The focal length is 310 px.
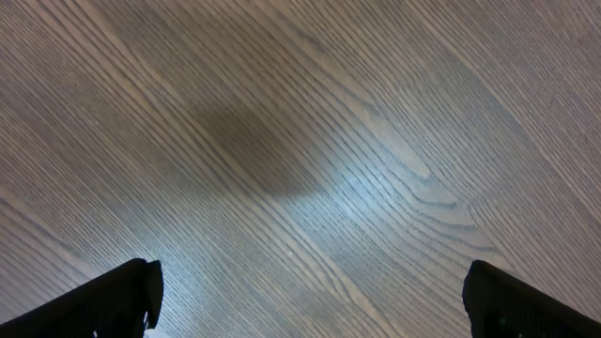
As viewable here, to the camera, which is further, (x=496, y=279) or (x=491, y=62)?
(x=491, y=62)

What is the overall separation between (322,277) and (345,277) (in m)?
0.02

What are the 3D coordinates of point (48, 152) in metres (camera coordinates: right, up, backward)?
(-0.219, 0.015, -0.260)

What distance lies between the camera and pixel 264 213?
10.90 inches

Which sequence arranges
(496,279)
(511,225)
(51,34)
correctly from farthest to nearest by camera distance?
(511,225) → (51,34) → (496,279)

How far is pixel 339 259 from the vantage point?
0.29 meters

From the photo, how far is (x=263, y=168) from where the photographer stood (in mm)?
272

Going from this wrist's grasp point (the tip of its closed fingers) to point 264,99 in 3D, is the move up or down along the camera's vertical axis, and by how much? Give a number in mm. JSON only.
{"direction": "up", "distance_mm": 95}

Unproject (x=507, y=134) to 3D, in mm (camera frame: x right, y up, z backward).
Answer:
(192, 33, -281)

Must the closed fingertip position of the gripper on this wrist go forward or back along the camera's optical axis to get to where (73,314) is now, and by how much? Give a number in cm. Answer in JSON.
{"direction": "back", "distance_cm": 2.7}

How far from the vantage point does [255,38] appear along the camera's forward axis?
26.0cm

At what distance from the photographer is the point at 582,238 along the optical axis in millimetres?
297

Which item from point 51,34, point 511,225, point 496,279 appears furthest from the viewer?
point 511,225

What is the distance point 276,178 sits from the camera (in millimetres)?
274

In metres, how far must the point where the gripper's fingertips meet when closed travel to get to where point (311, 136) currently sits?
0.19

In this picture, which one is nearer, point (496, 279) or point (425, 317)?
point (496, 279)

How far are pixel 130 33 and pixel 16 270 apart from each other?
23.5 cm

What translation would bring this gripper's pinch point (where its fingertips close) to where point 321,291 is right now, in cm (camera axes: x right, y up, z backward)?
(2.0, -8.2, -19.3)

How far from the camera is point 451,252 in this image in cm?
29.1

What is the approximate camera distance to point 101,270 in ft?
0.90

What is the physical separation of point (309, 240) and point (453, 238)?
138mm

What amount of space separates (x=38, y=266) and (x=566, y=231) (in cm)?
49.8

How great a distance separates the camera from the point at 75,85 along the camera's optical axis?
0.26 metres

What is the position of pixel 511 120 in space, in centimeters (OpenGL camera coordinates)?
(19.4, 4.6, -28.0)

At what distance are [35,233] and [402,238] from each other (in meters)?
0.33

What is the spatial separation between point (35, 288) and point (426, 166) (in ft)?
1.23

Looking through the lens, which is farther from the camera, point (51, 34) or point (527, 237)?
point (527, 237)
